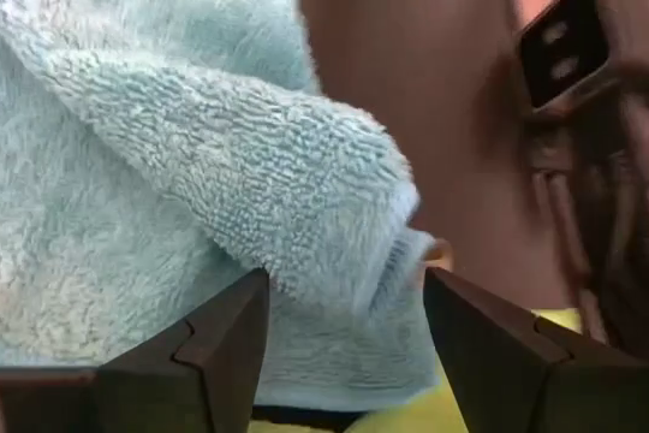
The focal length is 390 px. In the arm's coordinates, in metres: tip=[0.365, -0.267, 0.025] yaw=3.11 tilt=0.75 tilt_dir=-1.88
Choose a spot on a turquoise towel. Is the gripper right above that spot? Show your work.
Turquoise towel: at (148, 164)
Where the gripper would land: (349, 287)
Offset right in the image ≈ -0.059 m
Offset up in the image ≈ 0.036 m
Image right, in the arm's axes = (cos(yaw), sin(yaw)) = (cos(3.11), sin(3.11)) = (-1.000, 0.032)
Image up, in the arm's axes = (-sin(yaw), cos(yaw)) = (-0.032, -1.000)
Move = offset right × image right + offset up × image up = -0.059 × (-1.000, 0.032) + 0.036 × (-0.032, -1.000) = (0.058, -0.038) m
Goal = tip + move = (0.365, -0.267) + (0.058, -0.038) = (0.423, -0.305) m
Distance to move = √(0.058² + (-0.038)²) = 0.069 m
Lined up (within 0.02 m)? 0.069 ≥ 0.02, so no
